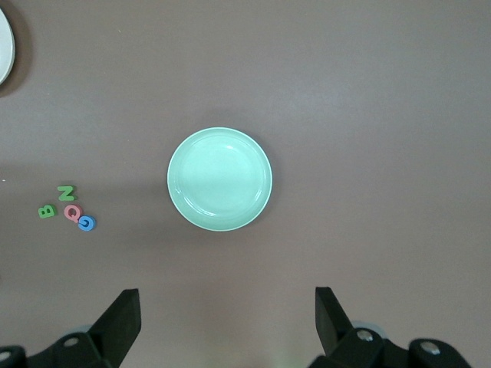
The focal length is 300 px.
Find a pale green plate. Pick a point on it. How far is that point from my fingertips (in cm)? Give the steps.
Where the fingertips would meet: pixel (227, 293), depth ≈ 16.4 cm
Pale green plate: pixel (221, 179), depth ≈ 58.1 cm
Ahead = object depth − fingertip depth = 58.1 − 16.4 = 41.7 cm
Right of the fingertips ≈ -4.0 cm
Down from the fingertips ≈ -7.2 cm
Distance = √(ahead² + right² + down²) = √(41.7² + (-4.0)² + (-7.2)²) = 42.5 cm
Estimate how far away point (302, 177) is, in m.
0.58
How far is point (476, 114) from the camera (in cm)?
55.1
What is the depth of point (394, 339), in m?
0.63
